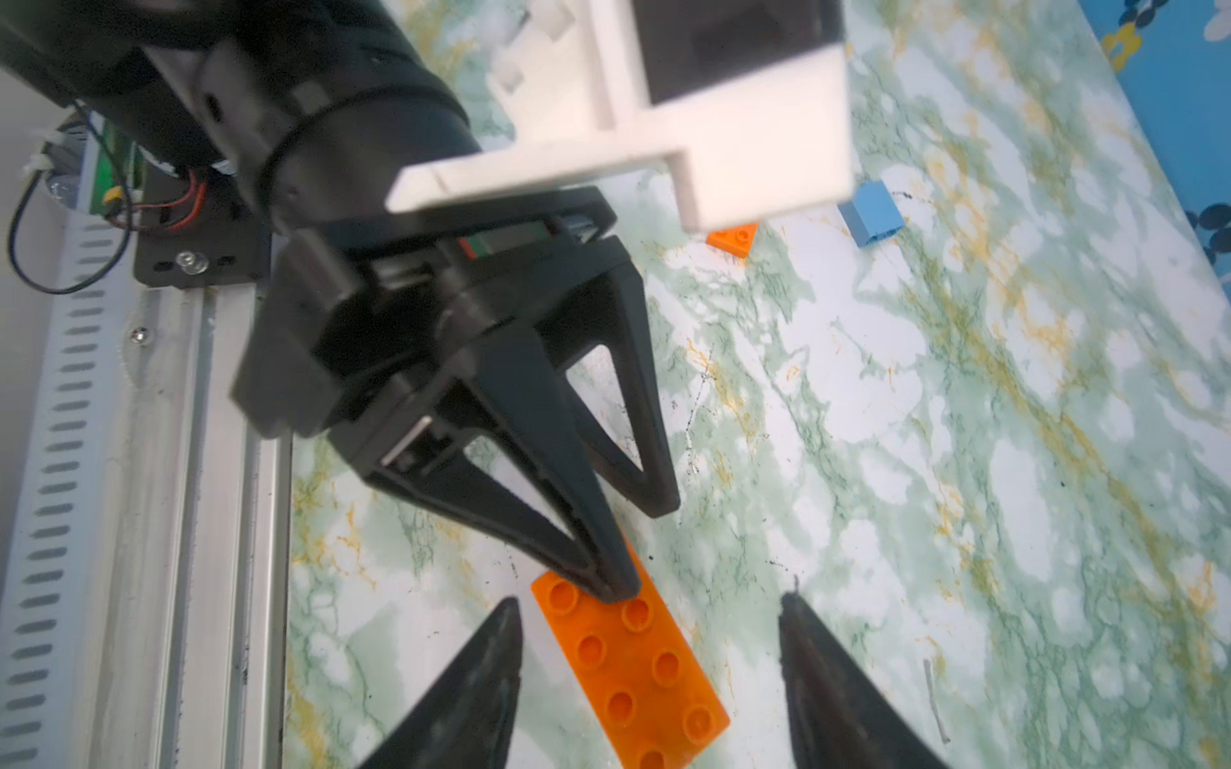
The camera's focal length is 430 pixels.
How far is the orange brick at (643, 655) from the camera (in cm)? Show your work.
Real size ≈ 3.2 cm
Edge pixels: (582, 687), (682, 635)
Apparent size = sqrt((682 - 582)^2 + (687 - 635)^2) = 113 px
Distance from the camera = focal length * real size / apparent size = 430 * 3.2 / 113 = 12.2 cm
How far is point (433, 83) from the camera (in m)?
0.113
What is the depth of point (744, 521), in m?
0.270
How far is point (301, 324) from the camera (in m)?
0.080
